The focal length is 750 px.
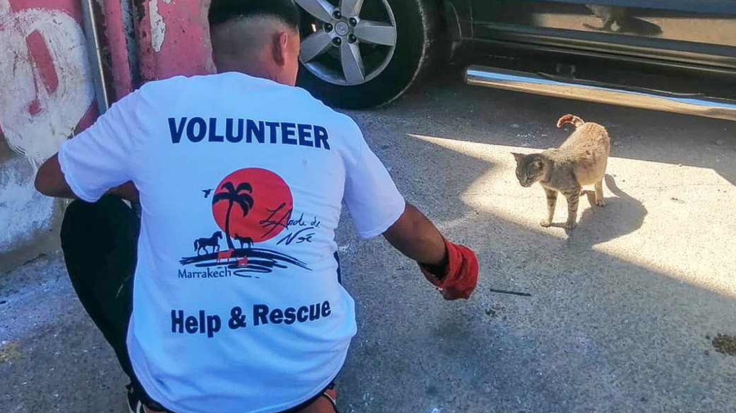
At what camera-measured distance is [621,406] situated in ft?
7.49

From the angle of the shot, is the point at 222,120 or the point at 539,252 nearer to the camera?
the point at 222,120

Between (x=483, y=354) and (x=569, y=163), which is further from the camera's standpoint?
(x=569, y=163)

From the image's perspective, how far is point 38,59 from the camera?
9.19 feet

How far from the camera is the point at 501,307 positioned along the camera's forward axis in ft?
9.09

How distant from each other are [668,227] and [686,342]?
87 centimetres

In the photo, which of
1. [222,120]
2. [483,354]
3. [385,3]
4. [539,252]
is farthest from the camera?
[385,3]

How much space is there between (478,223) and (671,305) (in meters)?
0.92

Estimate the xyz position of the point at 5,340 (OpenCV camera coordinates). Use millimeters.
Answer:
(-1241, 460, 2625)

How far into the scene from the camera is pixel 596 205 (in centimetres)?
354

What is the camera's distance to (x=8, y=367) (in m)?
2.50

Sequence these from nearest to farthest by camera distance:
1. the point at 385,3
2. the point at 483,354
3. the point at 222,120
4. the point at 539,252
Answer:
the point at 222,120 < the point at 483,354 < the point at 539,252 < the point at 385,3

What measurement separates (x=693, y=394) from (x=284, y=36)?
1644 millimetres

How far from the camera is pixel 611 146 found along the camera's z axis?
4.15 m

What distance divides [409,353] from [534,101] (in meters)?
2.71

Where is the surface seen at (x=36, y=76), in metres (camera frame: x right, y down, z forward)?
(-1.22, -0.48, 2.81)

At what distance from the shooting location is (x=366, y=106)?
4.52m

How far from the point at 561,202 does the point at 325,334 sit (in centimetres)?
209

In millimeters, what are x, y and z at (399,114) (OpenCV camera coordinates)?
(193, -554, 4519)

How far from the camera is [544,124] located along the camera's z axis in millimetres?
4454

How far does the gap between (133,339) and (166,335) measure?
0.15 meters

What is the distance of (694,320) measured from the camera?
2.67 m

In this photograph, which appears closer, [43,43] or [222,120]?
[222,120]
